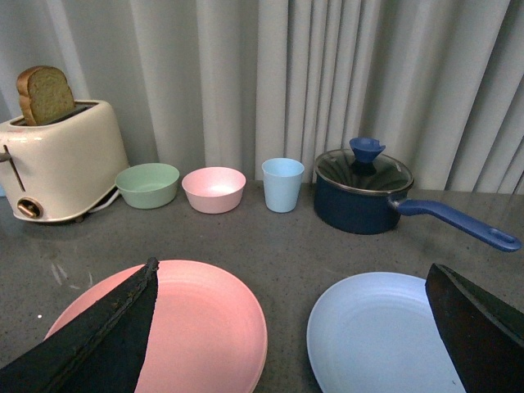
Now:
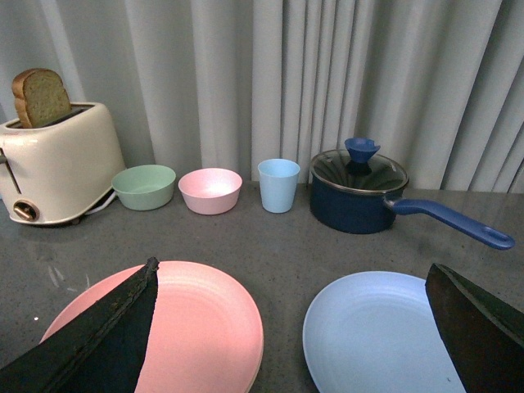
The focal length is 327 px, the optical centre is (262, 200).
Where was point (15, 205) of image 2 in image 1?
[19, 203]
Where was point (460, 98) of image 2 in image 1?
[466, 98]
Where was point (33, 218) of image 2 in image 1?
[36, 215]
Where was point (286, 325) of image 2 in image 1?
[290, 325]
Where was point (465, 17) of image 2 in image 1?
[472, 16]
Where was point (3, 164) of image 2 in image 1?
[7, 161]
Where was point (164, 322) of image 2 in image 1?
[167, 322]
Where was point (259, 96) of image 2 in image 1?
[264, 94]
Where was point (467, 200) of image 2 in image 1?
[472, 201]
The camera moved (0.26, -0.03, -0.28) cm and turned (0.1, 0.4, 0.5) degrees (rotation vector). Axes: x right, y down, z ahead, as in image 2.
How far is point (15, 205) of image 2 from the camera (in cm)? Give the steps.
Match in image 1: (19, 203)
Lens distortion: small
Without the rotation = (19, 203) rotated by (-0.1, -0.4, -0.5) degrees = (15, 206)
Shift in y = 206 - 205 = 1 px, too small to triangulate
Depth ≈ 50.5 cm
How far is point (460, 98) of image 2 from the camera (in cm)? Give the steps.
Match in image 1: (466, 98)
Lens distortion: small
Without the rotation = (466, 98) rotated by (-0.1, -0.4, -0.5) degrees = (462, 97)
Shift in x = 462 - 460 = 2 px, too small to triangulate
Depth ≈ 57.8 cm
